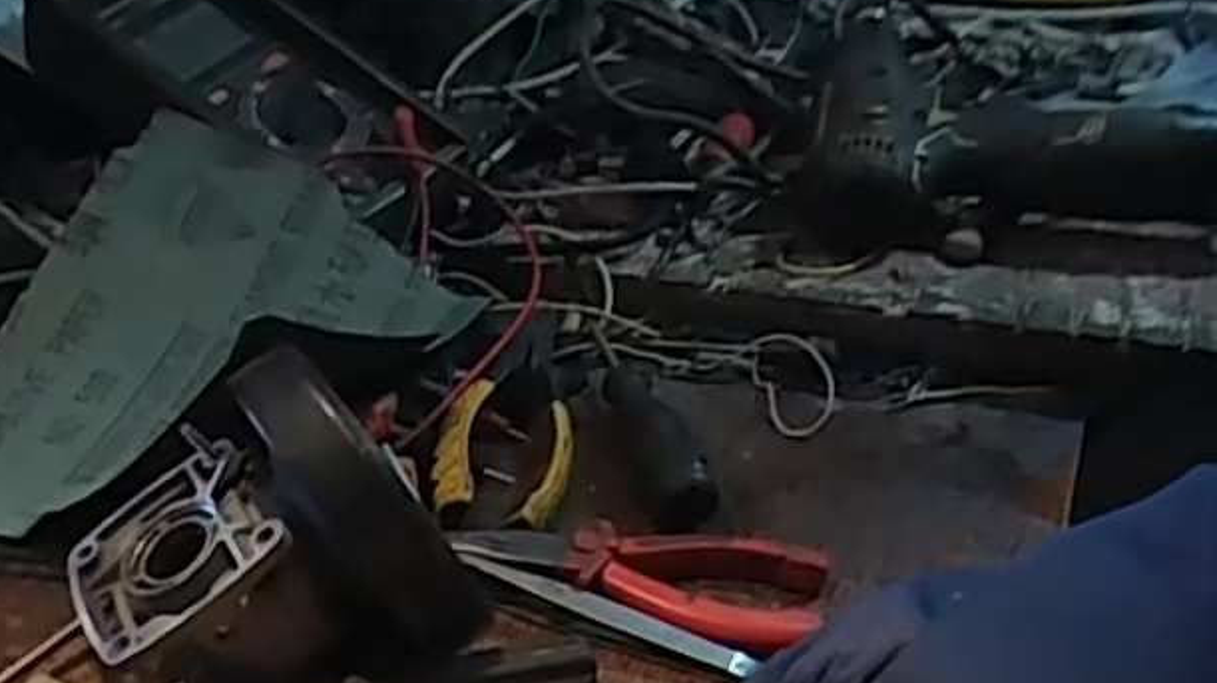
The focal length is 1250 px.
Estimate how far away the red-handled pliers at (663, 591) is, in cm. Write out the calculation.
Opposite edges: (453, 544), (821, 613)
True size parallel to the image plane ~ 12.9 cm
Size in the image = sqrt((821 - 453)**2 + (613 - 544)**2) = 374 px
Depth = focal length * true size / size in the image = 1250 * 12.9 / 374 = 43.1 cm
